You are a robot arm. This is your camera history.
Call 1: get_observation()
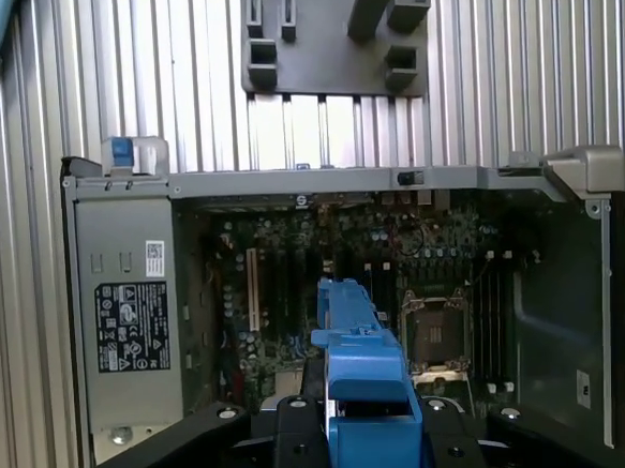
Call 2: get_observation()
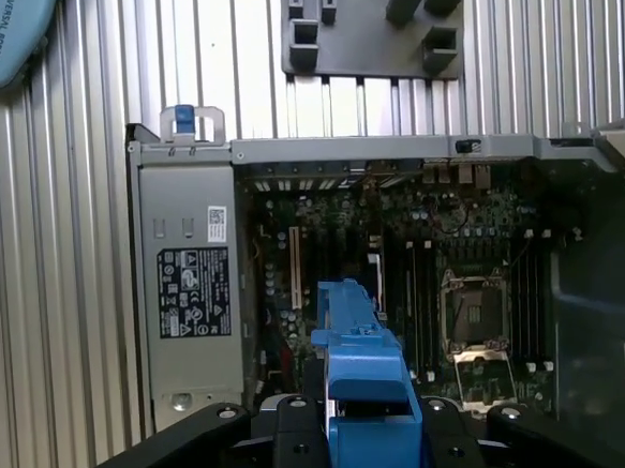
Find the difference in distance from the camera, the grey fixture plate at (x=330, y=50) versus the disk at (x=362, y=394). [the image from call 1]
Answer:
0.366 m
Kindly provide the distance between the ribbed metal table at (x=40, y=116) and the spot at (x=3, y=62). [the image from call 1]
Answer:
0.067 m
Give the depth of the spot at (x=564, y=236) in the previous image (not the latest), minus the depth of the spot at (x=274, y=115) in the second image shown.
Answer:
-0.104 m
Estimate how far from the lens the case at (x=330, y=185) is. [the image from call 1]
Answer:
0.304 m
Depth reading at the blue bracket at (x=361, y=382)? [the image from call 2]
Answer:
0.110 m
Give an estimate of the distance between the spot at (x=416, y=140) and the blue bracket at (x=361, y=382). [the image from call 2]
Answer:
0.234 m
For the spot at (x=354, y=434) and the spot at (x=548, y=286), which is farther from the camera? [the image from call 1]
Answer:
the spot at (x=548, y=286)
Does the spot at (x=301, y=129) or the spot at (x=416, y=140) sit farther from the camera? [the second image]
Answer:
the spot at (x=301, y=129)
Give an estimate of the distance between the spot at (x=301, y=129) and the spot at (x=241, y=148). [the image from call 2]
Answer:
0.192 m
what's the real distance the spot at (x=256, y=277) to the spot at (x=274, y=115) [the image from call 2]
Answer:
0.185 m
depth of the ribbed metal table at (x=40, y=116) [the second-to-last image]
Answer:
0.466 m
